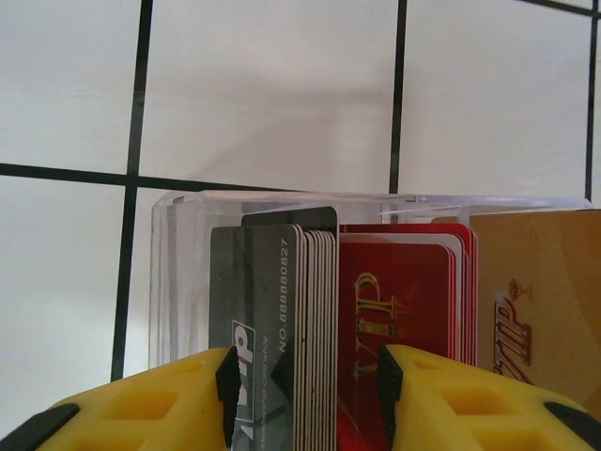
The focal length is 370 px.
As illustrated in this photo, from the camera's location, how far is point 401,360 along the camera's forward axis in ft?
0.261

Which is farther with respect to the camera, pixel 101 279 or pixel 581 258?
pixel 101 279

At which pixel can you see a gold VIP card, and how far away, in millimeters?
(535, 301), 92 millimeters

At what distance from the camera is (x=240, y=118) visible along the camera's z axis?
0.139 m

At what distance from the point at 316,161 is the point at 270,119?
0.077 feet

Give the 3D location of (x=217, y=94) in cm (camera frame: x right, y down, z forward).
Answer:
(-3.1, -5.0, 13.7)

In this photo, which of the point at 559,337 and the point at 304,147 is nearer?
the point at 559,337

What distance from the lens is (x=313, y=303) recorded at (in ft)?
0.276

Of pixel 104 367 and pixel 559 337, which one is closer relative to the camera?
pixel 559 337

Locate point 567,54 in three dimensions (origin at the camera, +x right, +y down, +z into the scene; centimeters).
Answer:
(12.5, -8.2, 17.2)

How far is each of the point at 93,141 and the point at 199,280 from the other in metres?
0.061

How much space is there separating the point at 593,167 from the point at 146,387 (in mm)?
207

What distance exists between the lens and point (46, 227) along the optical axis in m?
0.124

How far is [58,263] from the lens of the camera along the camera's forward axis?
0.124 m

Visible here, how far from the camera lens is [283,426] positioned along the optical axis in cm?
8.5

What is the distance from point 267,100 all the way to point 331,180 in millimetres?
39

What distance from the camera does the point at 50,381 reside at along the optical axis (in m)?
0.123

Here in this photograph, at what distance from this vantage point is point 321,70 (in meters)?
0.146
